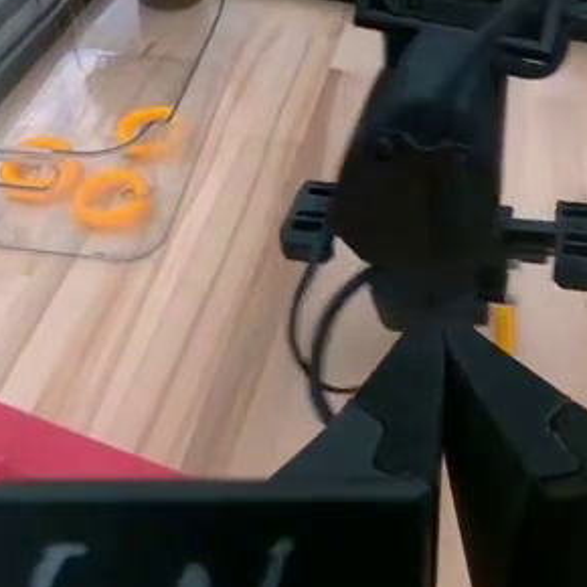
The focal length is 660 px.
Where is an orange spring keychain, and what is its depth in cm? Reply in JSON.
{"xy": [122, 185], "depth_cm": 47.8}
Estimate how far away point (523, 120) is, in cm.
57.6
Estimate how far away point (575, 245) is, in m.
0.333
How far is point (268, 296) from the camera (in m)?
0.429
